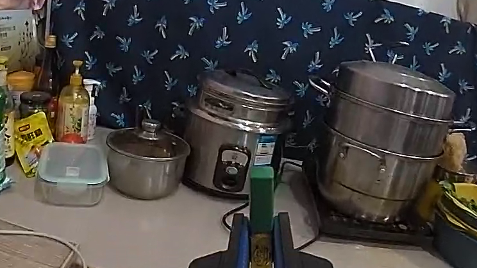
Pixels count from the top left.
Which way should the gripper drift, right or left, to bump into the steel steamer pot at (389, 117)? right
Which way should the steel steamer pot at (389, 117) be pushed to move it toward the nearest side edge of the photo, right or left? right
